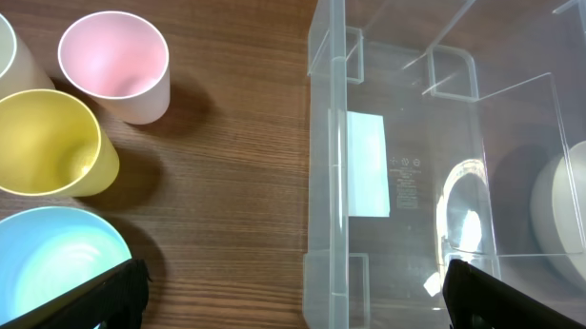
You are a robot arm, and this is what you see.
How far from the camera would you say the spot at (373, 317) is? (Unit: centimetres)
31.8 cm

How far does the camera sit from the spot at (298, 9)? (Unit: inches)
15.2 in

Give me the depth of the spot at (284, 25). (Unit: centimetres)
37.7 cm

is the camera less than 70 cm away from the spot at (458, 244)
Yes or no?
Yes

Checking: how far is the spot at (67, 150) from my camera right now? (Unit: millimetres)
283 mm

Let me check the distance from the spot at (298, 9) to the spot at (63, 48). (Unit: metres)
0.262 m

